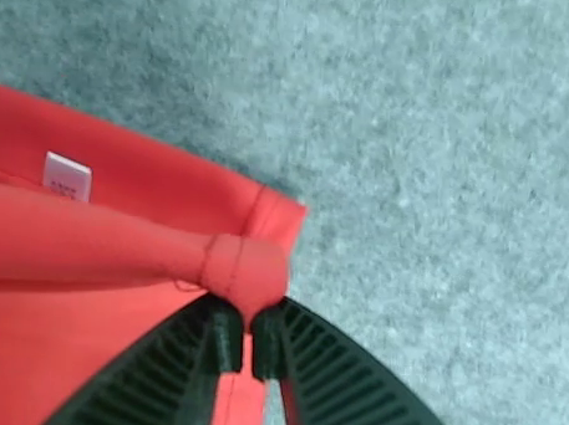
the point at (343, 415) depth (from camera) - 9.0 cm
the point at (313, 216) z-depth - 20.8 cm
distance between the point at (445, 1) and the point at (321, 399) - 16.6 cm
